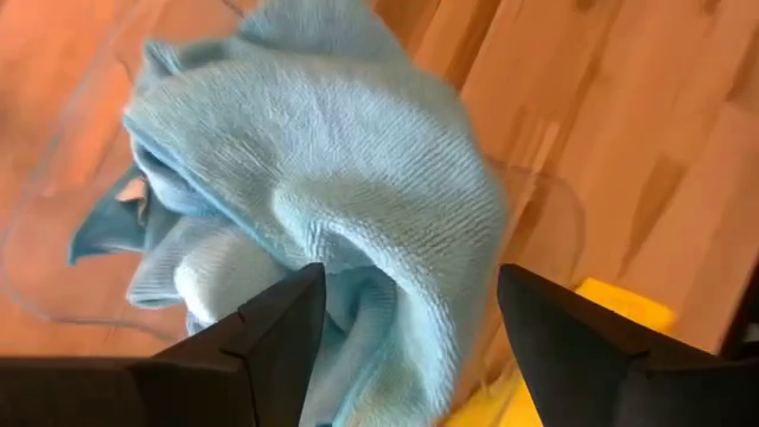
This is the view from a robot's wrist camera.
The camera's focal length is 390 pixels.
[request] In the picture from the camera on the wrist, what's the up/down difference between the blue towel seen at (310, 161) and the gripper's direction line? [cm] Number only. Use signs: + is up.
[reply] 1.6
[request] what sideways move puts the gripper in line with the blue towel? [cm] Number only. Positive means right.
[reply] -4.6
